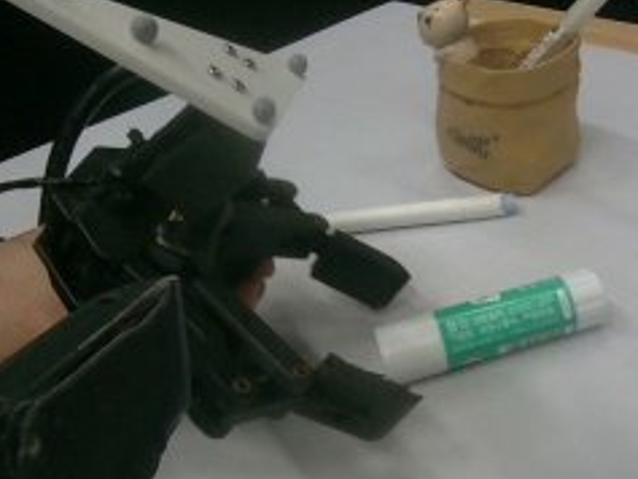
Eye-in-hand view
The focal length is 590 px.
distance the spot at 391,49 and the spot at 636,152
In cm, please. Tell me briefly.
Somewhere around 28.0 cm.
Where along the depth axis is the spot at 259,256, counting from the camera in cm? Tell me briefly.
23.5 cm.
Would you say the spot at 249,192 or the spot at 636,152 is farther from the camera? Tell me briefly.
Looks like the spot at 636,152.
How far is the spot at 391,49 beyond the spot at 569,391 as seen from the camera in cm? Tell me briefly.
Looks like 33.2 cm.
